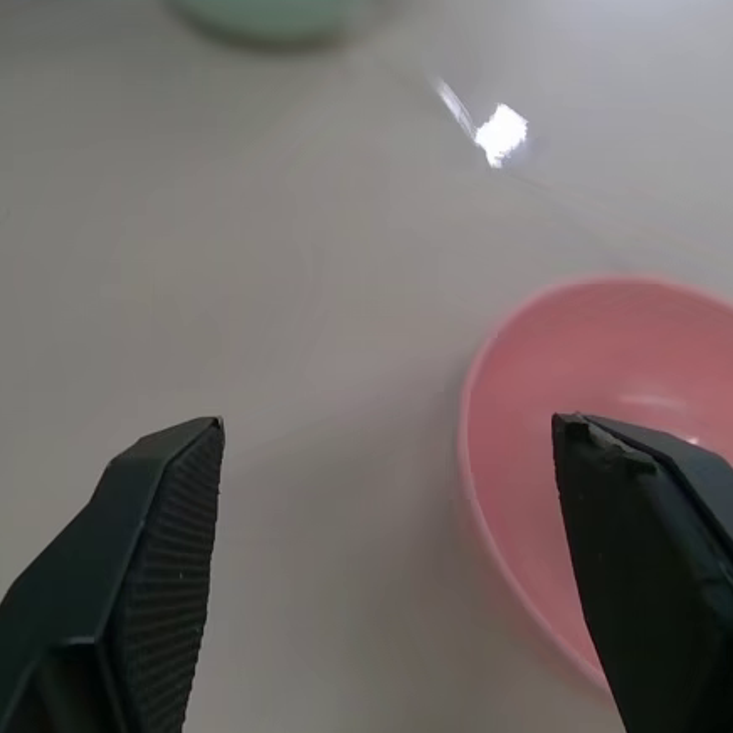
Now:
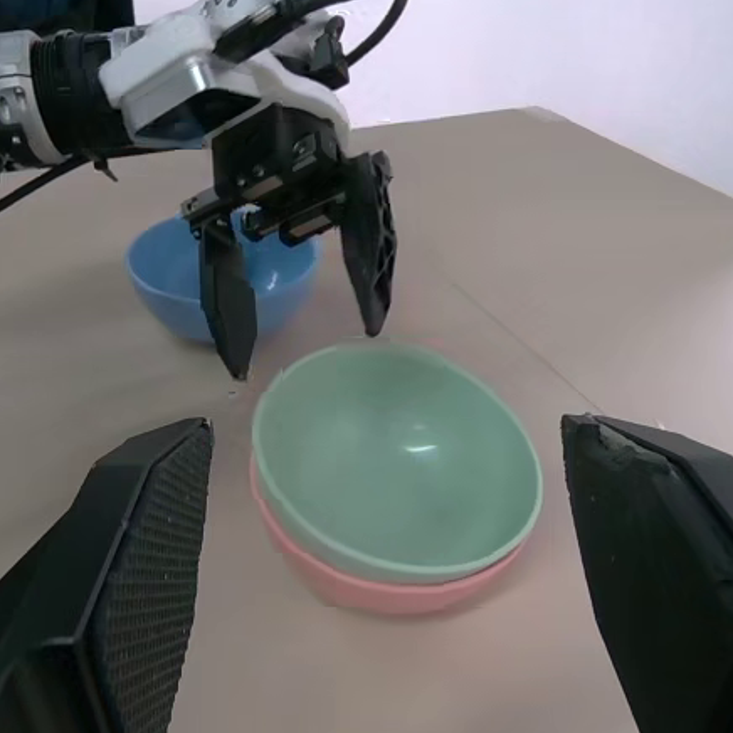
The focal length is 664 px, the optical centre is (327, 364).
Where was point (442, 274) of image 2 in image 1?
out of view
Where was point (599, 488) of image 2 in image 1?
on the gripper
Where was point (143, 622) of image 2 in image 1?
on the gripper
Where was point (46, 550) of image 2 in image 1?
on the gripper
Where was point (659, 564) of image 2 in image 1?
on the gripper
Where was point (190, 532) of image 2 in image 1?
on the gripper
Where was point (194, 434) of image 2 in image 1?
on the gripper
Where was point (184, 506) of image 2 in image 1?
on the gripper
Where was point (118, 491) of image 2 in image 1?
on the gripper
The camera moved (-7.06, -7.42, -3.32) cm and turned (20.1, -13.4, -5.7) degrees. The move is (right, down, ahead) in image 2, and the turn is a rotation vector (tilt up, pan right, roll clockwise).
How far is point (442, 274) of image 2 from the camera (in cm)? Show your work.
Match in image 1: out of view, so can't triangulate
Estimated depth ≈ 53.7 cm
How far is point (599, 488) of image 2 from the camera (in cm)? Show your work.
Match in image 1: it moves with the camera, so can't triangulate
Estimated depth ≈ 8.8 cm
